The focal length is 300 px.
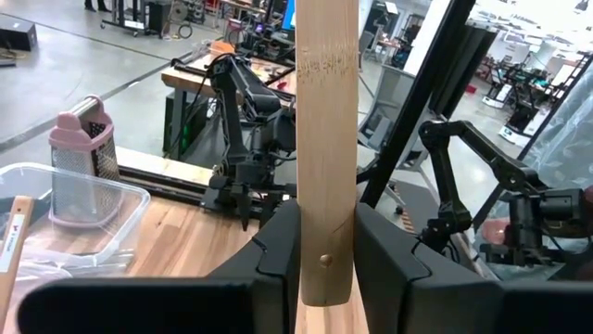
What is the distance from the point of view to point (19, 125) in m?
2.29

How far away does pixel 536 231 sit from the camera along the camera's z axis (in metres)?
0.70

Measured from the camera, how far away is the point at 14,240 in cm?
38.5

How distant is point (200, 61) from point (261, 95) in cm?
157.9

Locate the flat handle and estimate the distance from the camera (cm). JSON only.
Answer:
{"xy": [326, 186], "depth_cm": 9.6}

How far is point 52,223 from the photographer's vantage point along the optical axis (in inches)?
24.58

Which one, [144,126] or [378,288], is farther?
[144,126]

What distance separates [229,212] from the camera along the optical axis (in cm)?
80.5

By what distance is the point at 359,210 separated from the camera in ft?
0.32

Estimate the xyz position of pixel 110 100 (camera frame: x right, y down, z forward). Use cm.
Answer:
(-190.5, -69.7, 301.8)

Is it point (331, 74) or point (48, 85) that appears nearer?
point (331, 74)

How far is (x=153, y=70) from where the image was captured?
4045 mm

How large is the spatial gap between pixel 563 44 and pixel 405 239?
5.75 metres

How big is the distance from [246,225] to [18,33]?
4420mm

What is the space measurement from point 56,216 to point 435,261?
78.1cm

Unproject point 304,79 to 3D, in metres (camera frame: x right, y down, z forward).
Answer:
(0.002, -0.027, 0.090)

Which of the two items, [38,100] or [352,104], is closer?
[352,104]

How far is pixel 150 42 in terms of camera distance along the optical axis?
4824 mm
